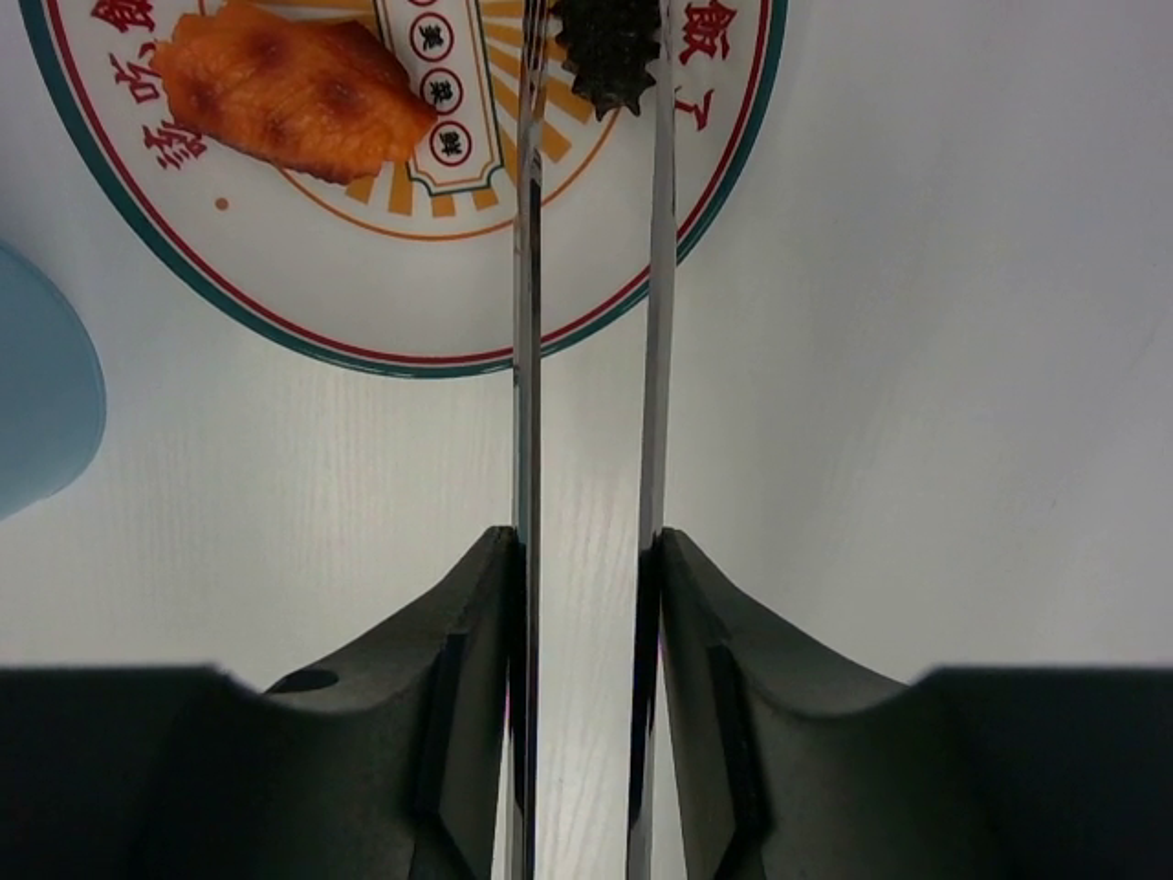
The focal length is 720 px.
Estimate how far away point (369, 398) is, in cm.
24.5
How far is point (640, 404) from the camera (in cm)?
24.1
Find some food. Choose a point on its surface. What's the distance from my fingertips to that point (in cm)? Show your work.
Where the fingertips would meet: at (585, 541), depth ≈ 14.9 cm
Food: at (303, 96), depth ≈ 18.9 cm
Forward = object depth - fingertip depth = 18.9 - 14.9 = 4.0 cm
Right of the fingertips ≈ -7.6 cm
Down from the fingertips ≈ -11.3 cm
Straight-line distance = √(forward² + right² + down²) = √(4.0² + (-7.6)² + (-11.3)²) = 14.2 cm
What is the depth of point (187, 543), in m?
0.269
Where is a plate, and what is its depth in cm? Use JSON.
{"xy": [380, 274], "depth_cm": 22.0}
